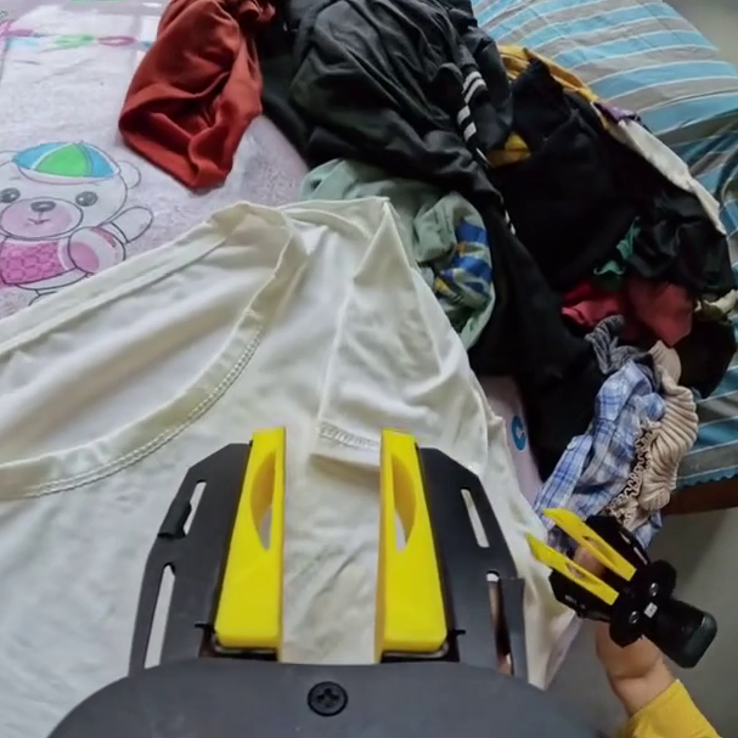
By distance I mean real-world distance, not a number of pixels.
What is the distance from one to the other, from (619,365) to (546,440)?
1.101ft

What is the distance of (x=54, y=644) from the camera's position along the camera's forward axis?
0.106m

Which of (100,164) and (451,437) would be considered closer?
(100,164)

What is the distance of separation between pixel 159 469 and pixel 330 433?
0.148 meters

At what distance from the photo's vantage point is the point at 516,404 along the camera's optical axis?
0.630 metres

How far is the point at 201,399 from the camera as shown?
23.8cm

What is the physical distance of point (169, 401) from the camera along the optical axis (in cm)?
22.0

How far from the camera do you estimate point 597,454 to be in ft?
1.931

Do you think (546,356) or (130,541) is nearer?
(130,541)

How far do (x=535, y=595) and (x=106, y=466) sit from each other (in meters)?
0.684

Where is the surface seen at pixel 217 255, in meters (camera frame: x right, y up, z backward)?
(-0.134, 0.108, -0.289)

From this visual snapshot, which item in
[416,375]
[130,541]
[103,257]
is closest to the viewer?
[130,541]

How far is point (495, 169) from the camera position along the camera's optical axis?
70.4 centimetres

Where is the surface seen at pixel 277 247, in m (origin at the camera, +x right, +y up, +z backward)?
(-0.082, 0.117, -0.311)

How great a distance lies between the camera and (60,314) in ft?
0.615

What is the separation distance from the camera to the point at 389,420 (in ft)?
1.128

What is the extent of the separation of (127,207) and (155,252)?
0.201 feet

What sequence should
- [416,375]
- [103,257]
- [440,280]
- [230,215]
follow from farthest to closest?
[440,280] → [416,375] → [230,215] → [103,257]

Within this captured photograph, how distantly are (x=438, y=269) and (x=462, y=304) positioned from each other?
0.062 meters

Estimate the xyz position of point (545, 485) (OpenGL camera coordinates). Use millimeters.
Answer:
(349, -208, -598)

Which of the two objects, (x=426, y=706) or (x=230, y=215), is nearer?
(x=426, y=706)

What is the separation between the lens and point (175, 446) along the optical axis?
0.216m

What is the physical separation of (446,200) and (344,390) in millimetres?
325
